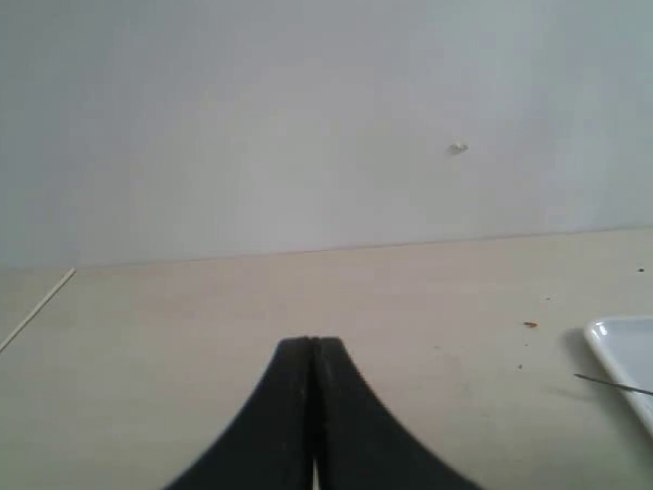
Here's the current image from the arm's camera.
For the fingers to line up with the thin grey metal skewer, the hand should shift 24.4 centimetres to the right.
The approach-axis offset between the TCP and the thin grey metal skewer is 24.7 centimetres.
